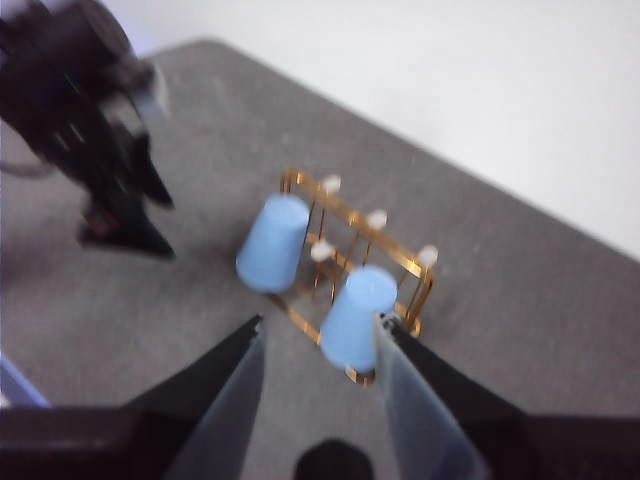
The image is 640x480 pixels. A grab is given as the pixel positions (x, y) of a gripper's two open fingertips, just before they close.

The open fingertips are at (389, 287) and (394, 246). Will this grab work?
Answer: Yes

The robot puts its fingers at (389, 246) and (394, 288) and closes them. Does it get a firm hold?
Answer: Yes

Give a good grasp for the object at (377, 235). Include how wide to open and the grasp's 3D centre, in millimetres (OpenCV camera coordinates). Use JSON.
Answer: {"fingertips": [[375, 267], [426, 244]], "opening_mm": 78, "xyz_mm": [84, 20, 516]}

